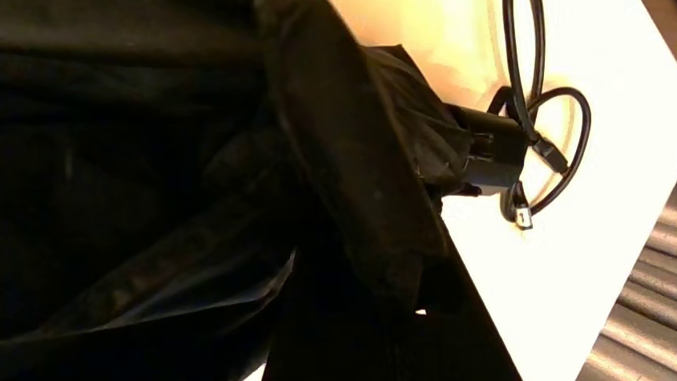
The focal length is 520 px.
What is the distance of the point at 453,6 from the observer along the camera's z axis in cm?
22.5

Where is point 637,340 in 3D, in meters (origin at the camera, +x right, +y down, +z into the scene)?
(0.336, 0.169, 0.596)

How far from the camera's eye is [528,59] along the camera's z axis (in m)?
0.262

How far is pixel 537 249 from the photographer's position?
12.55 inches

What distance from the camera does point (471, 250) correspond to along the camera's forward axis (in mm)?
278

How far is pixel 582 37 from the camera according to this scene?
288 millimetres

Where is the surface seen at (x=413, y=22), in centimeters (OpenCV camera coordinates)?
(3.1, -7.0, 21.5)

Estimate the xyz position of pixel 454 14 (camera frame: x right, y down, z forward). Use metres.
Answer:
(0.051, -0.077, 0.226)

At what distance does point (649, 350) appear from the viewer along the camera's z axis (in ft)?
1.916

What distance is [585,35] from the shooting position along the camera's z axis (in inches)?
11.39

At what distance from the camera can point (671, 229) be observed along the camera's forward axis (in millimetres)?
639

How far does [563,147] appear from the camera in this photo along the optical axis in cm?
30.5
